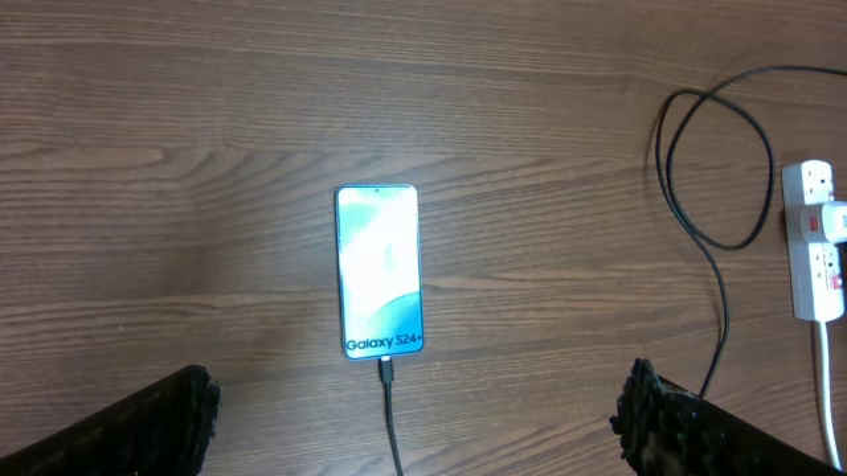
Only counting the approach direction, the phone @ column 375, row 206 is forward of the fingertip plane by 30.0 cm.
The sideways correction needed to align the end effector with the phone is 4.6 cm left.
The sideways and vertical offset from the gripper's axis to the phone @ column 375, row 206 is 4.6 cm left and 7.7 cm down.
